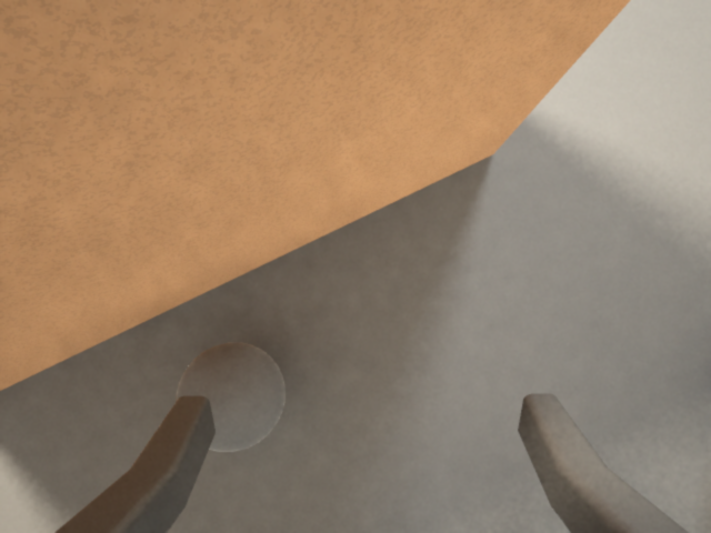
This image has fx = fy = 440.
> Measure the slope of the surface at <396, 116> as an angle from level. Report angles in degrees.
90 degrees
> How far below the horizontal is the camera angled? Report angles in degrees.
85 degrees
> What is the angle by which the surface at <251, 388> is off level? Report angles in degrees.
38 degrees
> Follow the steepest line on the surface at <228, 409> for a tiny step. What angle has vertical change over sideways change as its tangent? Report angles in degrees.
11 degrees
